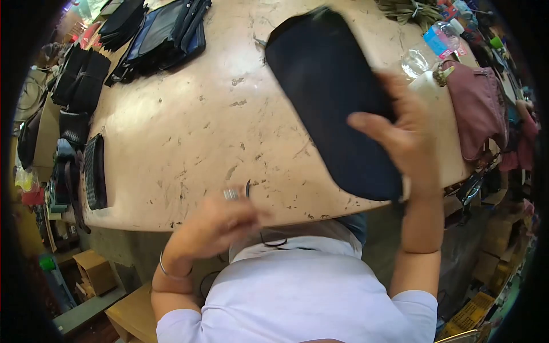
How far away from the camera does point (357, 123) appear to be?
0.12 m

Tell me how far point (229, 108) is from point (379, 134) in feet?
0.79

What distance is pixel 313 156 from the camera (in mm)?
275

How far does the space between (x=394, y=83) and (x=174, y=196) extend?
1.146ft

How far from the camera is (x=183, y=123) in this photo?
0.28 metres

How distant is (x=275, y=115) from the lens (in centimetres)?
27.6

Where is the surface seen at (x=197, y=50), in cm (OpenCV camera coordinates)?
(-16.8, -25.7, 26.9)

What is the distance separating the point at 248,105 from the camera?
0.912 ft

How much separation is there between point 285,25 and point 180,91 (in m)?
0.27

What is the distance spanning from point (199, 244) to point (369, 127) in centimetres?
19.6

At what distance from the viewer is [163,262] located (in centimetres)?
18.5

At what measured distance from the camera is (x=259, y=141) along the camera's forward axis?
0.28 meters

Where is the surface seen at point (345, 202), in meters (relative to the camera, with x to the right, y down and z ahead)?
(0.109, 0.048, 0.269)

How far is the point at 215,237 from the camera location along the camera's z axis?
6.51 inches

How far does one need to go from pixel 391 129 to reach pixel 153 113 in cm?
40.1

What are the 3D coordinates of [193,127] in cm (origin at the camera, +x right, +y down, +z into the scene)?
(-15.2, -8.3, 28.2)

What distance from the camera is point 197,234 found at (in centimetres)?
16.0
